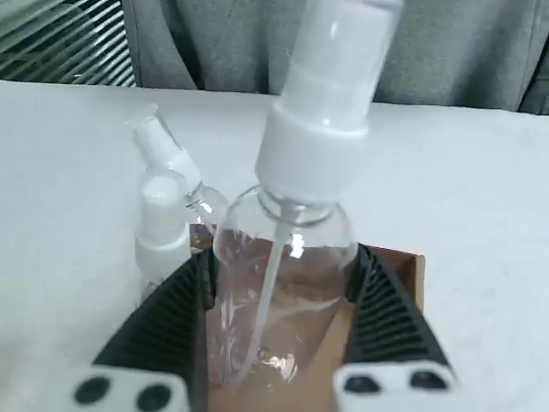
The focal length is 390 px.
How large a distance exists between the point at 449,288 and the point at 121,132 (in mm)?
367

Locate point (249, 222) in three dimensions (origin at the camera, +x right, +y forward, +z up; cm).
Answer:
(-1.0, 11.8, -0.5)

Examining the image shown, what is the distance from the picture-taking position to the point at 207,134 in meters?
0.425

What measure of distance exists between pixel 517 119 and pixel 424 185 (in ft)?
0.507

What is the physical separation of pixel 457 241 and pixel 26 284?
0.335 meters

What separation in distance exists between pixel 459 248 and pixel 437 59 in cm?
20.4

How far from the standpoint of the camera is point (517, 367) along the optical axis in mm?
235

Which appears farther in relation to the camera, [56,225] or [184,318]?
[56,225]

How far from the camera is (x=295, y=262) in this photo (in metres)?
0.118

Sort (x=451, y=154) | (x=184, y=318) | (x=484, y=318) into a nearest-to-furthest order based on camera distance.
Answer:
(x=184, y=318) → (x=484, y=318) → (x=451, y=154)

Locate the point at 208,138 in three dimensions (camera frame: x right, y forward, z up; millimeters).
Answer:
(-81, 419, 73)

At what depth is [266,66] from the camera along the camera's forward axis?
0.453m

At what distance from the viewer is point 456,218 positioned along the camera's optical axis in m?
0.321

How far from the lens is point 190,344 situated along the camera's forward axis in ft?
0.299

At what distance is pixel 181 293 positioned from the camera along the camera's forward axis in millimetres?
108

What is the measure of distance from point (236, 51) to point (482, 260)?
33.0 cm

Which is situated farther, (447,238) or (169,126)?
(169,126)

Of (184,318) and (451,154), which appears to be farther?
(451,154)

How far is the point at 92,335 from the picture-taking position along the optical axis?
0.265 meters

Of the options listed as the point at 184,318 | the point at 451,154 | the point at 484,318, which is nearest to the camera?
the point at 184,318

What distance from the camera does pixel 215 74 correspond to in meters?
0.469

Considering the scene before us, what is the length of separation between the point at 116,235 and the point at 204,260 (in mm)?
232

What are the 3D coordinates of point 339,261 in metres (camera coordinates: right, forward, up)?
(0.018, 0.123, -0.018)
